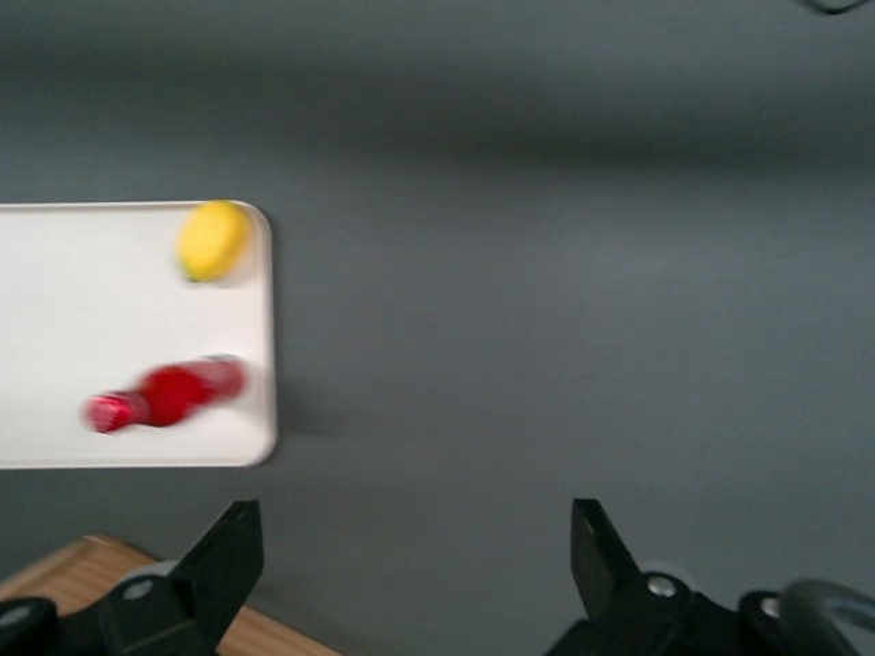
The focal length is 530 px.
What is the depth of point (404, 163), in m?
0.541
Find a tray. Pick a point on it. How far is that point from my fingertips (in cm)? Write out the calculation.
Where the fingertips would meet: at (410, 509), depth ≈ 15.5 cm
Tray: at (82, 287), depth ≈ 53.7 cm
Ahead = object depth - fingertip depth = 53.7 - 15.5 = 38.2 cm
Right of the fingertips ≈ -36.2 cm
Down from the fingertips ≈ -9.6 cm
Straight-line distance = sqrt(ahead^2 + right^2 + down^2) = sqrt(38.2^2 + (-36.2)^2 + (-9.6)^2) = 53.5 cm
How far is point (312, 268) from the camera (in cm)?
54.0
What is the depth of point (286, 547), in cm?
54.0
